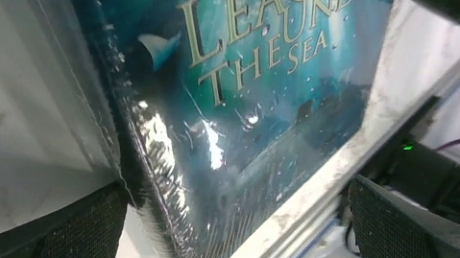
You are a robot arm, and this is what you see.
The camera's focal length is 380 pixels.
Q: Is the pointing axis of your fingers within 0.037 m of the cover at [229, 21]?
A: No.
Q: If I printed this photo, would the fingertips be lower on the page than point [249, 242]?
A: No.
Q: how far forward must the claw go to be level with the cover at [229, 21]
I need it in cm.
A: Approximately 1.1 cm.
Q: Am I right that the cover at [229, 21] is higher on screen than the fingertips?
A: Yes.
